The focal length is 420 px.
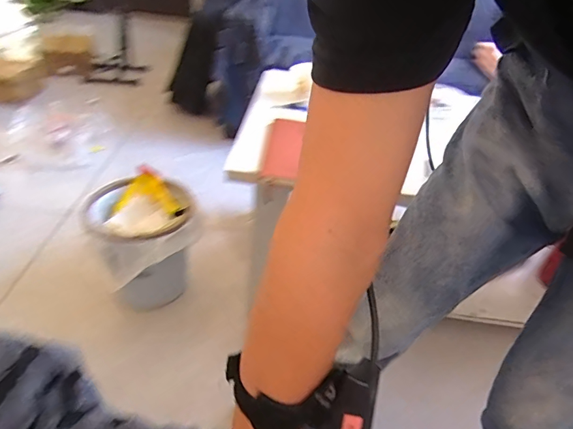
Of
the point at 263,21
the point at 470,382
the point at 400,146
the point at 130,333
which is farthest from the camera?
the point at 263,21

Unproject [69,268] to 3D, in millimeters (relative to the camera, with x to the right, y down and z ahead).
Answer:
(-582, 144, 1124)

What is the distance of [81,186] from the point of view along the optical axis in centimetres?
167.6

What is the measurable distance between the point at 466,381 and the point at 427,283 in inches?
23.23

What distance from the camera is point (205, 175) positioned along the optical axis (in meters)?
1.70

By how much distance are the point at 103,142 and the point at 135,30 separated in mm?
1056

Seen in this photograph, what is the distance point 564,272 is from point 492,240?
0.342 feet

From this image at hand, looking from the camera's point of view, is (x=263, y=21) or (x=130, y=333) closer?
(x=130, y=333)

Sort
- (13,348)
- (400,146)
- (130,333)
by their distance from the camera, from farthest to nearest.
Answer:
1. (130,333)
2. (13,348)
3. (400,146)

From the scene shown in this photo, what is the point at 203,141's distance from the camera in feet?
6.26

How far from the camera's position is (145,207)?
3.596 ft

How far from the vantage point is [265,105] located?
102.5cm

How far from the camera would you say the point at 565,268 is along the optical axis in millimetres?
503

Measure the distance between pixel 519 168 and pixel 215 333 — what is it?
903 mm

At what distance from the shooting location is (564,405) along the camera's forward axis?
47.4 centimetres

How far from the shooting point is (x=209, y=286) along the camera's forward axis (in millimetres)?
1230

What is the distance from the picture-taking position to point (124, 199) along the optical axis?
1094 millimetres

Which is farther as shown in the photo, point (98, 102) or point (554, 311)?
point (98, 102)

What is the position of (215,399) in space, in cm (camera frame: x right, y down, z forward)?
(-15.9, 41.4, 93.5)

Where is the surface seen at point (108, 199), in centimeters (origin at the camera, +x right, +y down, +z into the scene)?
(-46.1, -4.0, 108.6)

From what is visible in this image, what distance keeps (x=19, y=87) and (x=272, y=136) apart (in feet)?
6.42

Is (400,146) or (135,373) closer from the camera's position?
(400,146)

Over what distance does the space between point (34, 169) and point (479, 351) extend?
5.538ft
